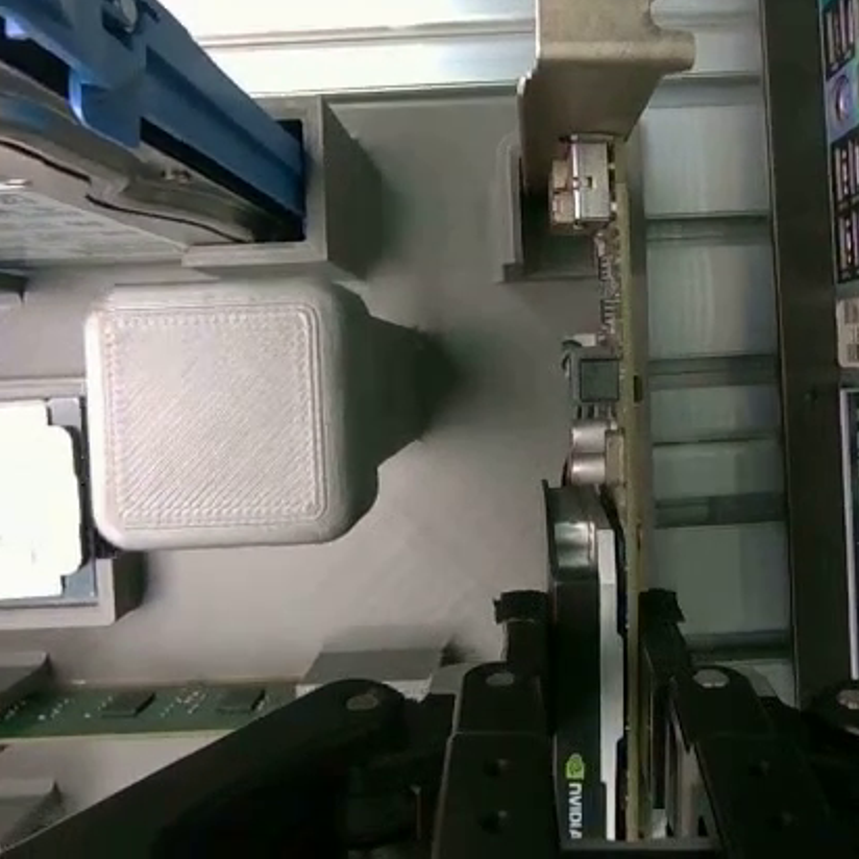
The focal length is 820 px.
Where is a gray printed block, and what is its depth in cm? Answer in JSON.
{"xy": [226, 413], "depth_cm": 8.6}
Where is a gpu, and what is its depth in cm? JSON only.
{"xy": [591, 566], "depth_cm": 13.8}
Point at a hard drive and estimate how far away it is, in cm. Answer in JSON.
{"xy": [7, 211], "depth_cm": 14.0}
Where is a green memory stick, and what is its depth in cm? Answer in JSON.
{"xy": [90, 712], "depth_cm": 20.9}
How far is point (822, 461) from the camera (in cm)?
21.8
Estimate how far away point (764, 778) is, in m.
0.081
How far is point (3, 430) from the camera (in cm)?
20.7
